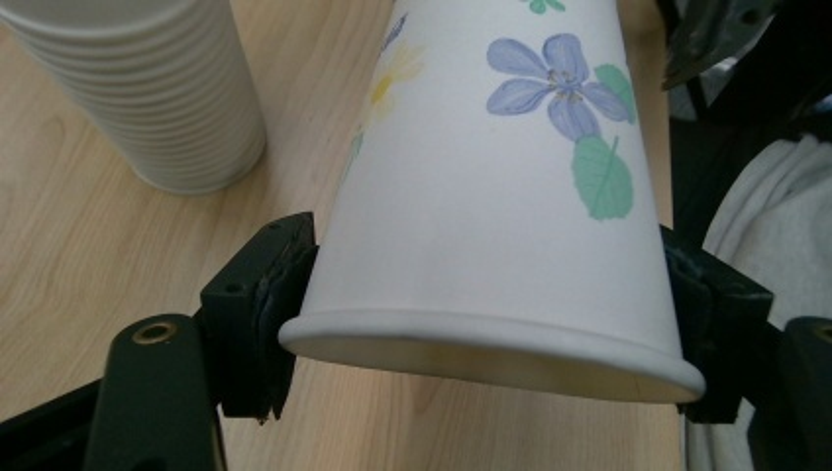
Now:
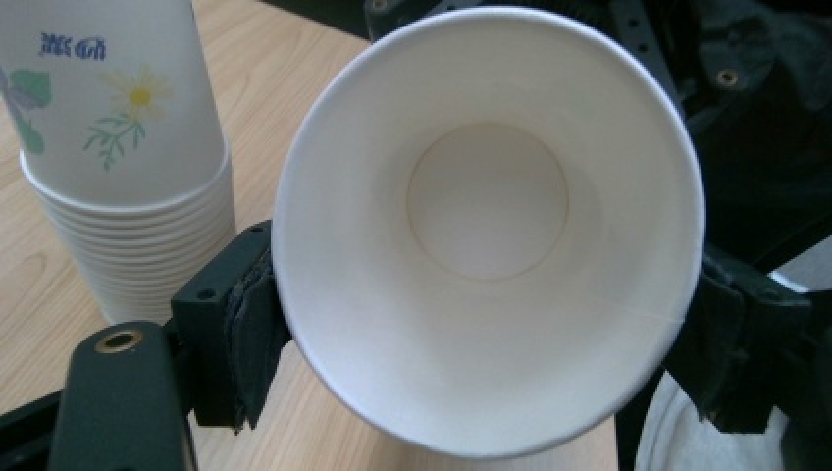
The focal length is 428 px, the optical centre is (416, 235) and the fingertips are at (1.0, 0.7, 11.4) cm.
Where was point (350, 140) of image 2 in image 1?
out of view
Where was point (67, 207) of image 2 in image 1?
[42, 35]
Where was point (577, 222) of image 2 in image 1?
out of view
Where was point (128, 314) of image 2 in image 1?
[157, 168]
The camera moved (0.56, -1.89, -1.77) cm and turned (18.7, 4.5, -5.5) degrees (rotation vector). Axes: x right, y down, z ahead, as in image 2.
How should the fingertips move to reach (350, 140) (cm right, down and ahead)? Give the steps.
In image 1: out of view, so can't triangulate
Depth by eye: about 8.2 cm
Right of the camera = (x - centre x) * depth / focal length = (350 - 416) * 8.2 / 428 = -1.3 cm
Down from the camera = (y - centre y) * depth / focal length = (140 - 235) * 8.2 / 428 = -1.8 cm
Offset = (right, down, depth) - fingertips = (-1.3, -1.8, 8.2) - (1.0, 0.7, 11.4) = (-2.3, -2.5, -3.2) cm
Would closing now pinch that exact spot? no
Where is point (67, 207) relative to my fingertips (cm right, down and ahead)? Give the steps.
In image 1: (42, 35)
Lens distortion: small
Without the rotation = (42, 35) rotated by (-18.7, -4.5, 5.5) degrees = (37, 146)
Parallax in y = 146 - 207 = -61 px
Pixels from centre = 146 - 235 = -89 px
Depth = (focal length * move down - pixels from centre * move ahead) / parallax = (428 * (-1.89) - (-89) * (-1.77)) / (-61) = (-808.92 - 157.53) / (-61) = -966.45 / (-61) = 15.8 cm
Right of the camera = (x - centre x) * depth / focal length = (67 - 416) * 15.8 / 428 = -12.9 cm
Down from the camera = (y - centre y) * depth / focal length = (207 - 235) * 15.8 / 428 = -1.0 cm
Offset = (right, down, depth) - fingertips = (-12.9, -1.0, 15.8) - (1.0, 0.7, 11.4) = (-13.9, -1.7, 4.4) cm
Would closing now pinch that exact spot? no
